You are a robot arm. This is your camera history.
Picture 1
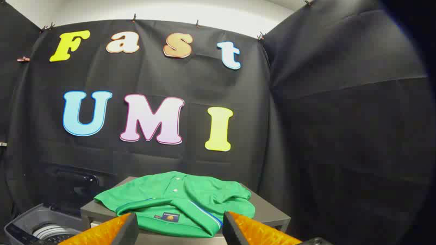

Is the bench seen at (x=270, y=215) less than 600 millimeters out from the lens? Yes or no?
Yes

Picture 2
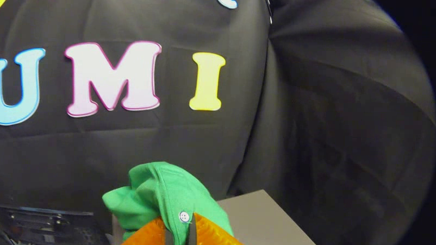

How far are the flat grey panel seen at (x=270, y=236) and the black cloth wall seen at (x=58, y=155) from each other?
Around 763 millimeters.

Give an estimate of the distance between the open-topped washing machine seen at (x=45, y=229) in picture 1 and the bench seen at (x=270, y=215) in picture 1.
roughly 793 millimeters

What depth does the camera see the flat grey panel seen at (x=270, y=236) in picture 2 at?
287 millimeters or so.

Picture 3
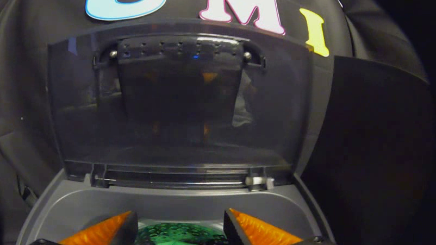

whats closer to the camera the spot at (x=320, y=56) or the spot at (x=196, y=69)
The spot at (x=196, y=69) is nearer the lens.

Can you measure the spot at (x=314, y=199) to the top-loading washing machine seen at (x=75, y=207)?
Looks like 334 millimeters.

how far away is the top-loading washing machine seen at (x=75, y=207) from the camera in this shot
About 154 millimeters.

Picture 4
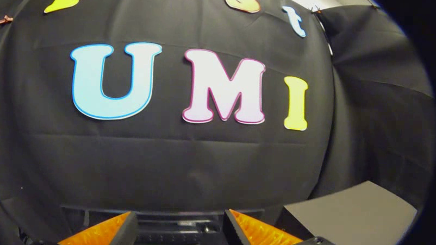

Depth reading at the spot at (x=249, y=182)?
Roughly 752 millimeters.

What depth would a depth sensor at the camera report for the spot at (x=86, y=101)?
Depth: 458 millimeters.

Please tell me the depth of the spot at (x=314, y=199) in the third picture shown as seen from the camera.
203 millimeters from the camera.

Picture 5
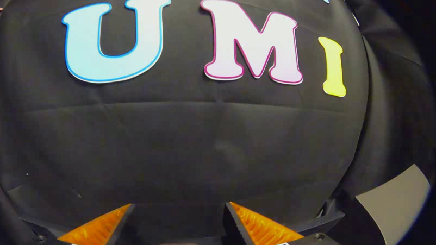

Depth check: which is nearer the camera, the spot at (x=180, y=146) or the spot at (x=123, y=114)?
Going with the spot at (x=123, y=114).

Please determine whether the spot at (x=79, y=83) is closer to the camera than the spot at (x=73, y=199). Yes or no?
Yes

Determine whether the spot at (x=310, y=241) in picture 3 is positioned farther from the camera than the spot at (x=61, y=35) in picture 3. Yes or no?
No

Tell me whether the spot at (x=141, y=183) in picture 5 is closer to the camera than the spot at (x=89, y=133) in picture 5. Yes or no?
No

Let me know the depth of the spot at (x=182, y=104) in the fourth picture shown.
Roughly 607 millimeters from the viewpoint.

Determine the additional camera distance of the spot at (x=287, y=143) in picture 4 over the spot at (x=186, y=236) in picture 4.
The spot at (x=287, y=143) in picture 4 sits 612 millimeters further back.

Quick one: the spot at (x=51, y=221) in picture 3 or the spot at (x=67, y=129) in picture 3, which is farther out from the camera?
My answer is the spot at (x=67, y=129) in picture 3.

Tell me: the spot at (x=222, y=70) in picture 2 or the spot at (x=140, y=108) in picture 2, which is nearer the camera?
Looks like the spot at (x=140, y=108) in picture 2.

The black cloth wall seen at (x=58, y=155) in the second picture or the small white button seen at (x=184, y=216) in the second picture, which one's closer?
The small white button is the nearer one.

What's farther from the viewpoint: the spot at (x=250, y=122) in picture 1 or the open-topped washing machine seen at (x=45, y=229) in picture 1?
The spot at (x=250, y=122) in picture 1 is the farther one.

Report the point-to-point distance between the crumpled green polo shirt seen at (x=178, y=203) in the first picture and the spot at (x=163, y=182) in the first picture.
approx 119 millimeters

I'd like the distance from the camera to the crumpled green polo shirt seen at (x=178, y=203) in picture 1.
It's roughly 308 millimeters from the lens.

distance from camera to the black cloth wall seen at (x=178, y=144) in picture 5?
Roughly 493 millimeters.

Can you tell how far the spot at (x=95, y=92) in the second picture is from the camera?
I'd say 519 millimeters.

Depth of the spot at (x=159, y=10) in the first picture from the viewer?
Looks like 1106 millimeters.

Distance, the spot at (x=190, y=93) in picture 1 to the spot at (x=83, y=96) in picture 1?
672 millimeters or so.

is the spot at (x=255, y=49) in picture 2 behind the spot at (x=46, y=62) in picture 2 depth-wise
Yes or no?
Yes

